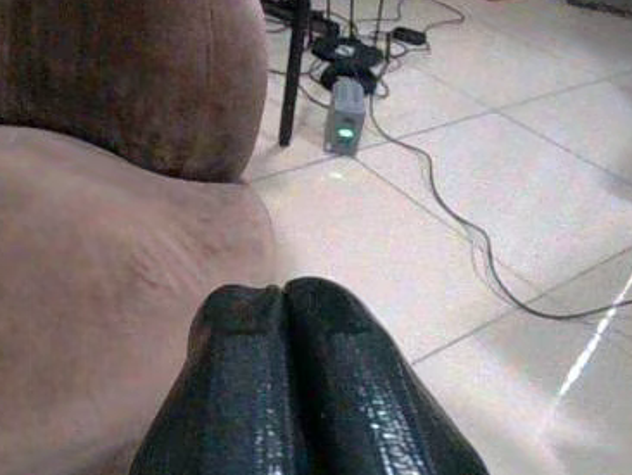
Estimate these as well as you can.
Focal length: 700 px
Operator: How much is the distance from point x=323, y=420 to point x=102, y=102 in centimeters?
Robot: 80.0 centimetres
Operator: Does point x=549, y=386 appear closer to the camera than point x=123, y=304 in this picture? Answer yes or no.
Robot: no
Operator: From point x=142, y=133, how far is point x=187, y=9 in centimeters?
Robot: 15.2 centimetres
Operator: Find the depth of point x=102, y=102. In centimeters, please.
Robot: 80.7 centimetres
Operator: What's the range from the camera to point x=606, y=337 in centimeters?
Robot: 127.9 centimetres
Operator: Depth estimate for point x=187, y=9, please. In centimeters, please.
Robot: 73.0 centimetres
